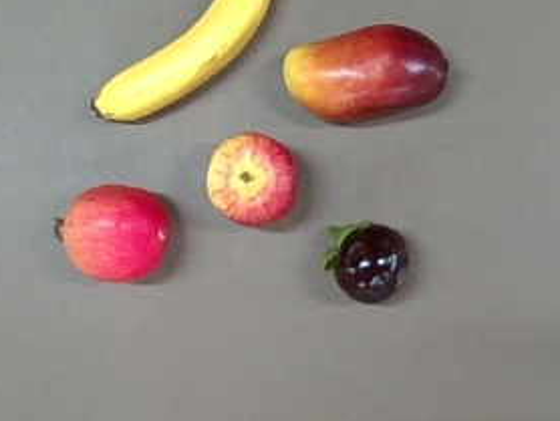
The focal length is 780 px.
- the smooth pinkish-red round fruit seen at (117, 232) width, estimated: 85mm
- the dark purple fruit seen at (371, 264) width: 52mm
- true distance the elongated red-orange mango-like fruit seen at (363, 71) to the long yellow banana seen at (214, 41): 116mm
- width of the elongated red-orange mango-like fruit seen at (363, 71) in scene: 63mm
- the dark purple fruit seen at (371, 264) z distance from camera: 584mm
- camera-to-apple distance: 570mm
